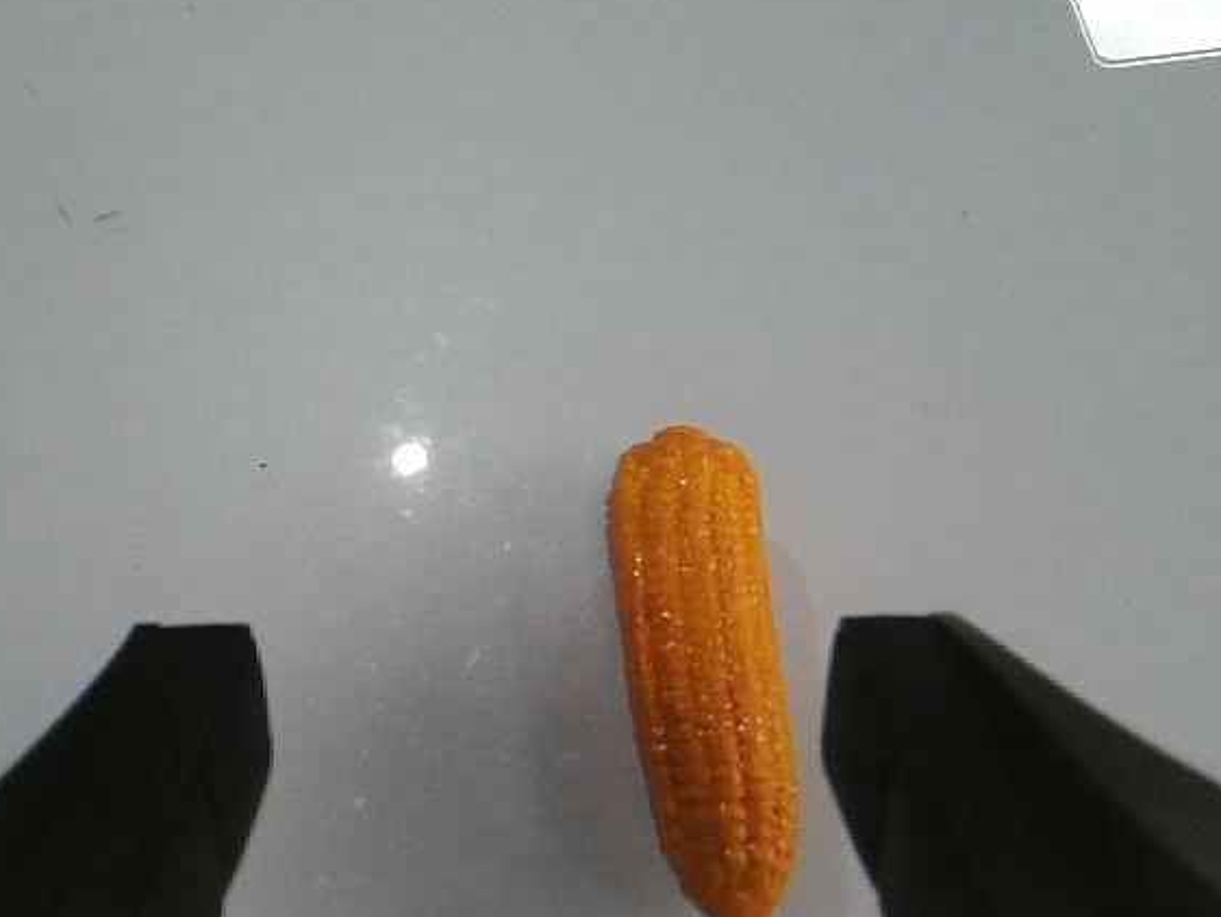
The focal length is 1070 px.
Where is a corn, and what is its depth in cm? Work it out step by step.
Location: (705, 674)
Edge pixels: (628, 695), (781, 674)
Size in the image = √((781 - 628)² + (695 - 674)²) = 154 px
Physical size ≈ 4.1 cm
Distance from the camera = focal length × physical size / size in the image = 1070 × 4.1 / 154 = 28.5 cm
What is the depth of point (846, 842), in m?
0.296
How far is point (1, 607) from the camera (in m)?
0.376
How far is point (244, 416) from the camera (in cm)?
40.5
